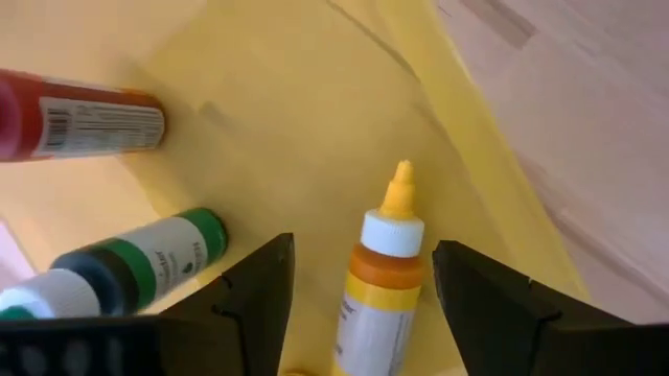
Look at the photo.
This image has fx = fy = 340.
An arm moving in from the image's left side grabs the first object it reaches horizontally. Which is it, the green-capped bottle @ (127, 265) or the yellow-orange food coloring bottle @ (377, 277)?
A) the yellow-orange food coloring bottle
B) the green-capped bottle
B
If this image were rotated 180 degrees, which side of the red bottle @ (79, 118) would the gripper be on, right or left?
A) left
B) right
A
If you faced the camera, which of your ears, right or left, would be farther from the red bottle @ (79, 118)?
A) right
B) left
B
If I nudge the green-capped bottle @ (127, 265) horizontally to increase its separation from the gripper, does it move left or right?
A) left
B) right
A
